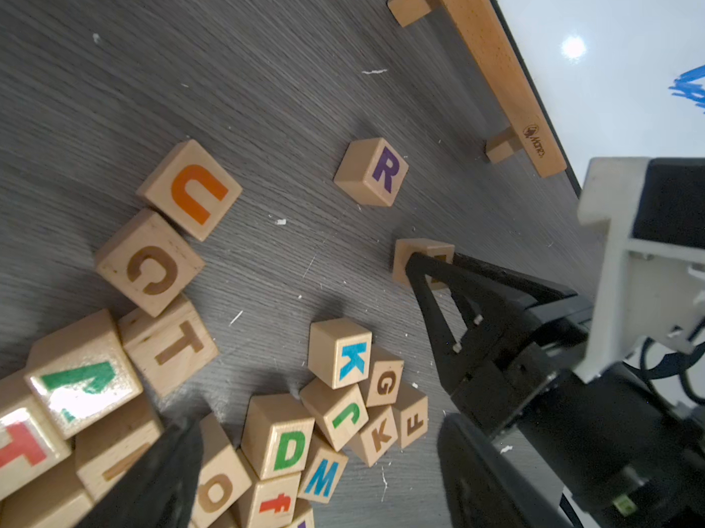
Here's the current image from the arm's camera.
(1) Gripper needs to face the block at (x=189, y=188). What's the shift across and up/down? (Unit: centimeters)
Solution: Just 5.1 cm to the left and 4.4 cm up.
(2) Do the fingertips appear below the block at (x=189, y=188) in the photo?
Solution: Yes.
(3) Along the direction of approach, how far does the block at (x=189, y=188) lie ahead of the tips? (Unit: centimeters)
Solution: 7.2 cm forward.
